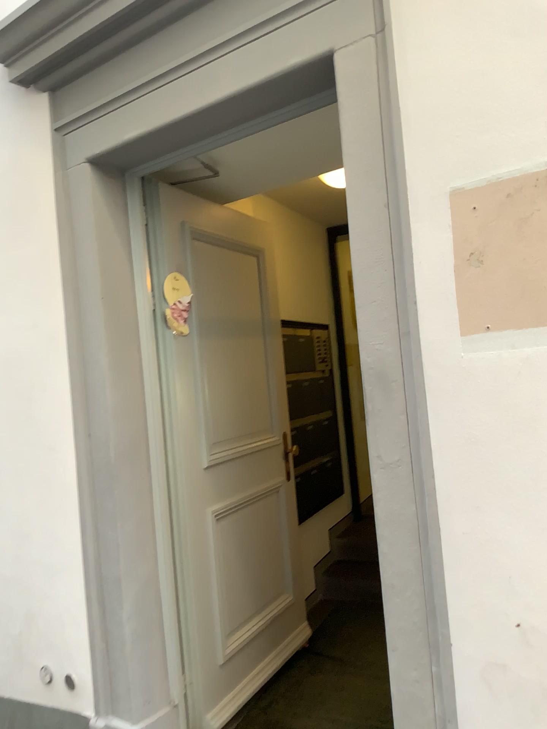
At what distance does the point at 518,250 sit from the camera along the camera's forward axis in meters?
1.33

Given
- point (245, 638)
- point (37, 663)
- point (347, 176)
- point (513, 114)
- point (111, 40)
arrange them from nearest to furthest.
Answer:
point (513, 114) < point (347, 176) < point (111, 40) < point (37, 663) < point (245, 638)

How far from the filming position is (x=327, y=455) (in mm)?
4277

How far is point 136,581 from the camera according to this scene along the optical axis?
89.7 inches

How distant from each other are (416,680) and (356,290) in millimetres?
1025

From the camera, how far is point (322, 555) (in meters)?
4.14

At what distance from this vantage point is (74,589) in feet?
7.69

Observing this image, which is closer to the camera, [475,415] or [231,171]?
[475,415]

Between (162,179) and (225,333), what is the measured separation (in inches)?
29.6

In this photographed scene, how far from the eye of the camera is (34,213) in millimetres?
2453

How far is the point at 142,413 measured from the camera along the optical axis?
236 centimetres

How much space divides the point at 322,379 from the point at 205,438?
1803 millimetres

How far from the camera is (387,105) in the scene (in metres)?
1.55

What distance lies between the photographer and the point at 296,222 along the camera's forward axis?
14.3 ft

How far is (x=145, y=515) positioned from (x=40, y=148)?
4.94ft

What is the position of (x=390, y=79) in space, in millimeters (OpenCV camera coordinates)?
(299, -701, 1538)

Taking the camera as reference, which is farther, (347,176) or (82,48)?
(82,48)

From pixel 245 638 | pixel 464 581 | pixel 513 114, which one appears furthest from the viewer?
pixel 245 638

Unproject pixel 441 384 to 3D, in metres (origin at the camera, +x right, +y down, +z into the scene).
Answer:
(0.41, 0.07, 1.46)

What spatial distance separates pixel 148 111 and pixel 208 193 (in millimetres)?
772

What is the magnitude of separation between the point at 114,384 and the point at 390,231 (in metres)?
1.21

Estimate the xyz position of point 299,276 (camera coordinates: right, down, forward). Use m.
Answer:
(0.19, -0.57, 4.32)

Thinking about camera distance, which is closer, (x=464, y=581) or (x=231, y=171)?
(x=464, y=581)
